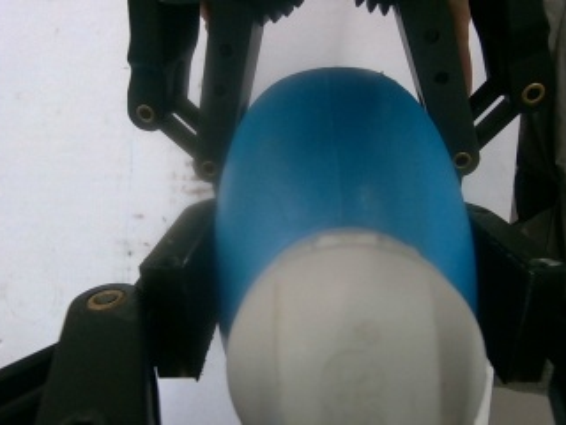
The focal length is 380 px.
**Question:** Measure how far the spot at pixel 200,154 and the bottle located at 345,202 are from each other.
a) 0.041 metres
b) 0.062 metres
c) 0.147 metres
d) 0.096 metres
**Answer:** b

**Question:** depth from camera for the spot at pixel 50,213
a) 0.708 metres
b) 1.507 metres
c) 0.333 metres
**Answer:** c

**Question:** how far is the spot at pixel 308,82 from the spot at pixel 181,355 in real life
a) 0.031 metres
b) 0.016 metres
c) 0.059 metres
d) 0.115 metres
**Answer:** c

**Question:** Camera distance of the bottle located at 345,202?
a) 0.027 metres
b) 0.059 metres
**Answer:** b

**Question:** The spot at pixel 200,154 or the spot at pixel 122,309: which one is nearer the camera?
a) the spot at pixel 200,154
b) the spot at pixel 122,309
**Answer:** b

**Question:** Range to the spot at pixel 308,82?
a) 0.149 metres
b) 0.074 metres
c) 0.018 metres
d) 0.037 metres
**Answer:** b

